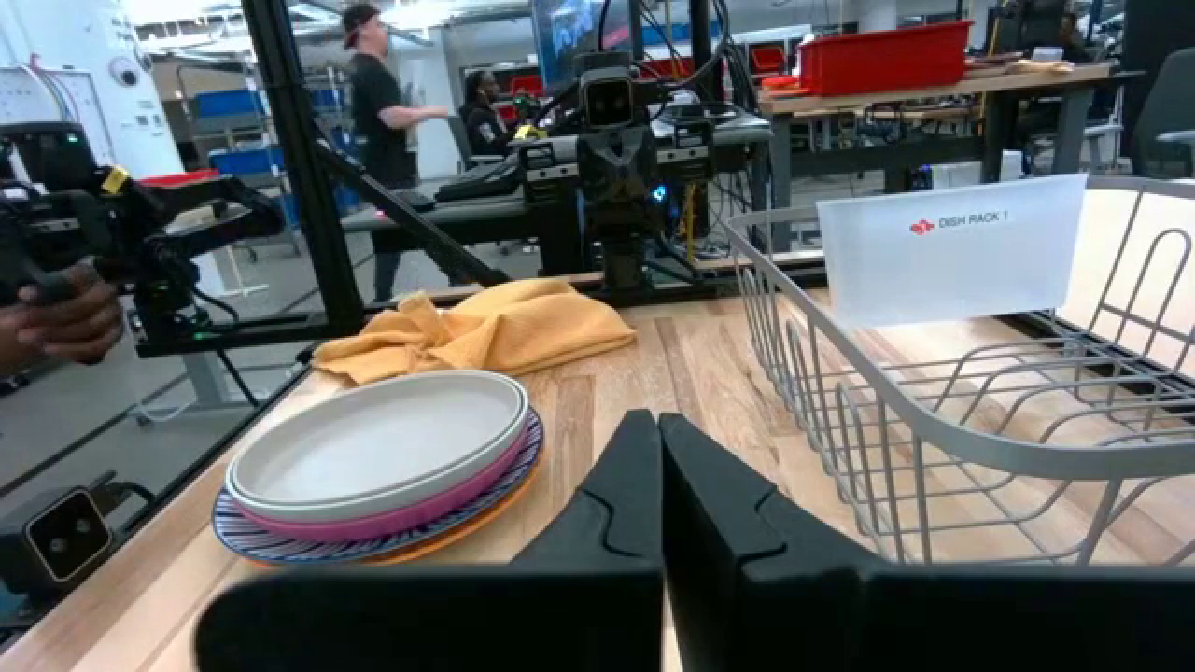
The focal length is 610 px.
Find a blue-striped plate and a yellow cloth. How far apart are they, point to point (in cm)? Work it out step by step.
Blue-striped plate: at (243, 534), depth ≈ 35.1 cm
Yellow cloth: at (529, 325), depth ≈ 60.8 cm
Difference across the image ≈ 18.4 cm
Depth difference = 60.8 - 35.1 = 25.7 cm
Distance = √(difference across the image² + depth difference²) = √(18.4² + 25.7²) = 31.6 cm
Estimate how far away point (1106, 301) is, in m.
0.504
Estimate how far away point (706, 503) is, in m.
0.072
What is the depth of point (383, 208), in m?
0.787
